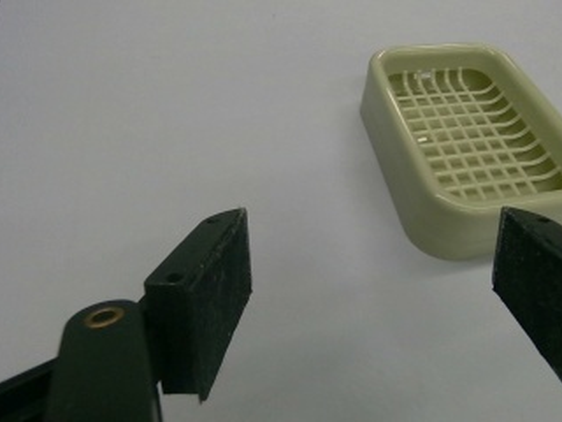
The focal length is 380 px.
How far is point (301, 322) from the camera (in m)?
0.150
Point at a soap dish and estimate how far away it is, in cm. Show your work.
Location: (482, 152)
Endpoints: (384, 173), (554, 110)
Size in the image = √((554 − 384)² + (173 − 110)²) = 181 px
True size ≈ 8.8 cm
Depth = focal length × true size / size in the image = 380 × 8.8 / 181 = 18.5 cm
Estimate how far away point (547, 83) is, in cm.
26.6
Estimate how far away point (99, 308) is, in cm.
6.7
